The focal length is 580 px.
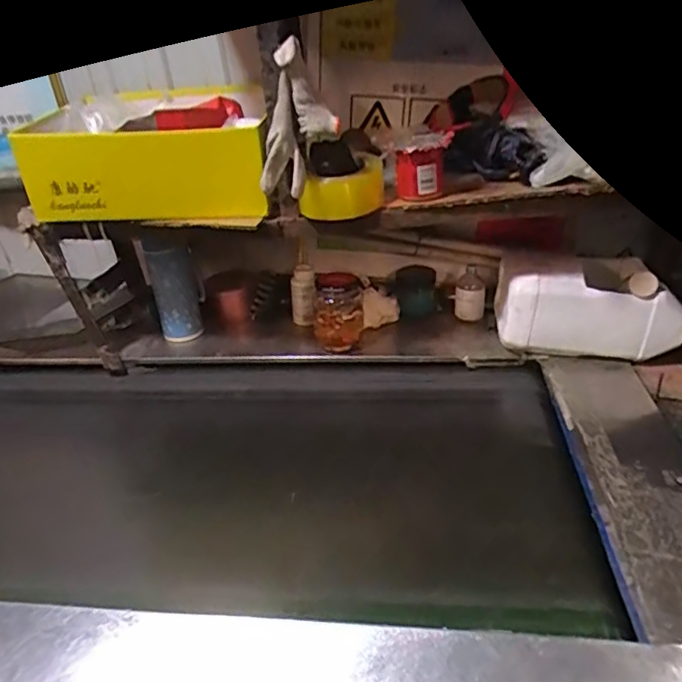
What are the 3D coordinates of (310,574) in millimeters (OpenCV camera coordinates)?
(-34, 261, 649)

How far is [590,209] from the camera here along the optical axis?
98.8cm

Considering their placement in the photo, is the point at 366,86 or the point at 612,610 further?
the point at 366,86

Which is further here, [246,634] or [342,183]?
[342,183]

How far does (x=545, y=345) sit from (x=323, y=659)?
1.964ft

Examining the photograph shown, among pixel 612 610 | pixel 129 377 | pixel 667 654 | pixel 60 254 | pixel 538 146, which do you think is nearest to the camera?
pixel 667 654

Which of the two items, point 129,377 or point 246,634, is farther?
point 129,377

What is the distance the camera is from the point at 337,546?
0.675m

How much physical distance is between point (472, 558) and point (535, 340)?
1.294ft

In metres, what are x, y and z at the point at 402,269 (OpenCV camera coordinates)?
(0.118, -0.138, 1.118)

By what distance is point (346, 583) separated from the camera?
2.073 feet

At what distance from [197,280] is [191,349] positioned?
12.8cm

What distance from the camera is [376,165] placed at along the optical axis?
802 mm

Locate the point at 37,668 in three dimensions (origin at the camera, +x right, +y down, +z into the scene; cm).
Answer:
(-27.1, 29.3, 51.9)

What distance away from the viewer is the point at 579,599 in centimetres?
57.0

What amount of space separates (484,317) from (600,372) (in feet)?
0.788

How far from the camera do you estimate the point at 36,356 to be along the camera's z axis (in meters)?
1.009

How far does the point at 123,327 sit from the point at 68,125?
36.2cm

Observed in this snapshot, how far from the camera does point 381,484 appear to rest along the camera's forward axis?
2.440 feet

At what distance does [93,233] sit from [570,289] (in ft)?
2.347

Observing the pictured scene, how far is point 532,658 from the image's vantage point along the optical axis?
49.2 cm

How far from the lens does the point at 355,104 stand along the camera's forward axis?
3.303 feet

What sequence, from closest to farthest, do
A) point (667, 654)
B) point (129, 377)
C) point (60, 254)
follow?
point (667, 654), point (60, 254), point (129, 377)
